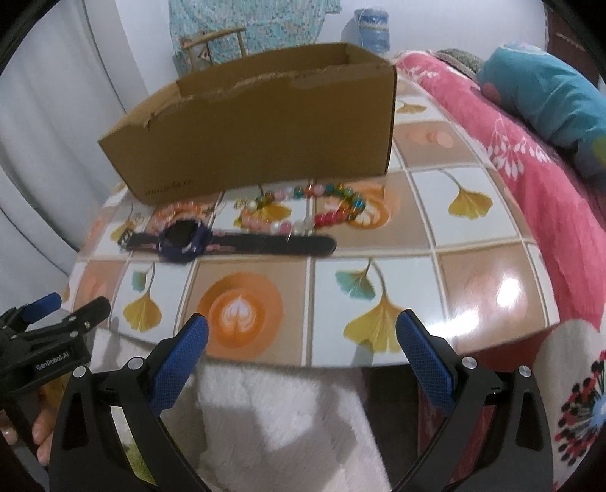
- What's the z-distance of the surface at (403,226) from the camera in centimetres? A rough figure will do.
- 18 cm
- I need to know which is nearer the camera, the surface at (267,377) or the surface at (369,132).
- the surface at (267,377)
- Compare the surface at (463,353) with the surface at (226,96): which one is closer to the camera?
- the surface at (463,353)
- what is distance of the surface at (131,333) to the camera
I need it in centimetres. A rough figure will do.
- 16 cm
